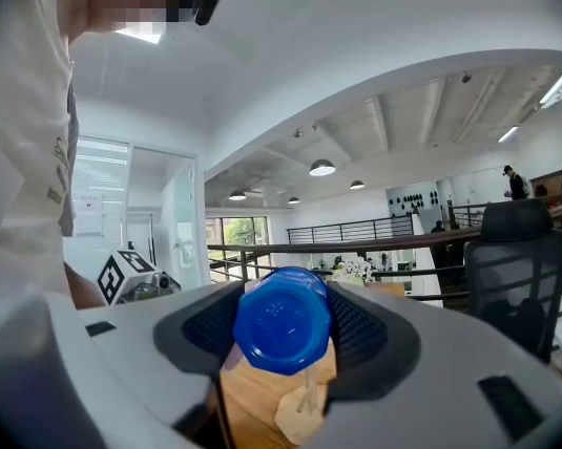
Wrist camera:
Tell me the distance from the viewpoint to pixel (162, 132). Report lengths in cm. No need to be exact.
about 179 cm
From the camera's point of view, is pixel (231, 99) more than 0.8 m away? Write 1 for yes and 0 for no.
1
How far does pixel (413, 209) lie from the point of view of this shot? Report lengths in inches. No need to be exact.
about 208 in
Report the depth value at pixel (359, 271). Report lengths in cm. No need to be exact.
about 75 cm
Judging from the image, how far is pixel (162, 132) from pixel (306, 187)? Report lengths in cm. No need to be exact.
about 622 cm
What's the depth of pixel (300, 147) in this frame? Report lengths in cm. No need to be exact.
about 445 cm
